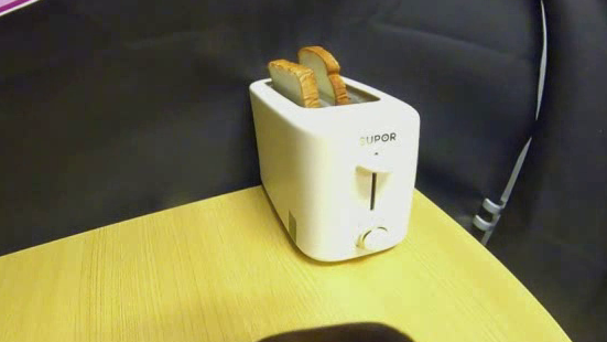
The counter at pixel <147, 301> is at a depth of 30.0 centimeters.
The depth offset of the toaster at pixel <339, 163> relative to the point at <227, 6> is -4.4 centimeters.
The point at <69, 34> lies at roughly 26.1 centimeters from the camera.
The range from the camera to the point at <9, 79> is 24.6 centimeters.
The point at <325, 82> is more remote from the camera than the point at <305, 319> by 7.7 centimeters.
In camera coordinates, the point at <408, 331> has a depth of 28.0 centimeters.
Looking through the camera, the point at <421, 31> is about 43.7 centimeters away.
